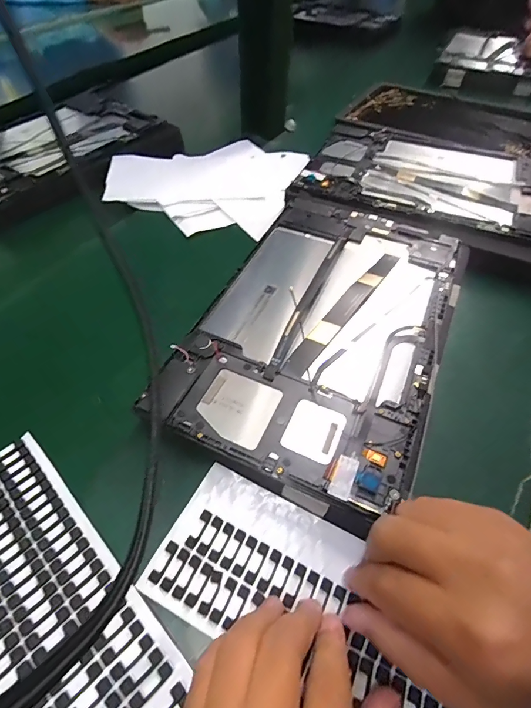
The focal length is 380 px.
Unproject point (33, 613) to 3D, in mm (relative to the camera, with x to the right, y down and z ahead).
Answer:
(-107, 120, 177)

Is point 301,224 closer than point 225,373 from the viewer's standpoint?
No

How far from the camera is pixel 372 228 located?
0.317 meters

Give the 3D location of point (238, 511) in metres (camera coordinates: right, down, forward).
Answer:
(-0.015, 0.085, 0.208)

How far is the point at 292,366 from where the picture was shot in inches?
9.29

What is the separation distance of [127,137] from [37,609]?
453 mm

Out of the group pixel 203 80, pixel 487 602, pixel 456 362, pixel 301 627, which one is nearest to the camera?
pixel 487 602

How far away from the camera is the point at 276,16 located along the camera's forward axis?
38.5 centimetres

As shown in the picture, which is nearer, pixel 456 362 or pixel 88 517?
pixel 88 517

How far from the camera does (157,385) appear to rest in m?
0.226

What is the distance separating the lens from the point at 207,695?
0.433 feet

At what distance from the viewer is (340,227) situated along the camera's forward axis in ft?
1.045

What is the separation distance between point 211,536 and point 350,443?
8.8 centimetres

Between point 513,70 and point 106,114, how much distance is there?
1.891ft

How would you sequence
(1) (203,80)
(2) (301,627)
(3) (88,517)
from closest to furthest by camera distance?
(2) (301,627) < (3) (88,517) < (1) (203,80)

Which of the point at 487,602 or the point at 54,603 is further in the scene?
the point at 54,603

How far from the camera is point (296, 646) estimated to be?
141mm

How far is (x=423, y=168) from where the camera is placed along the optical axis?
38.3 centimetres

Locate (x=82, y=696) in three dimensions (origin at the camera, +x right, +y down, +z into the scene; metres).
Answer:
(-0.076, 0.142, 0.159)

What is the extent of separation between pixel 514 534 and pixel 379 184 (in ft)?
1.035

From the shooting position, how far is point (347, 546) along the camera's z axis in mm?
199

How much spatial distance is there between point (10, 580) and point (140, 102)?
156.2 cm

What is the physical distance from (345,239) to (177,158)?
235 millimetres
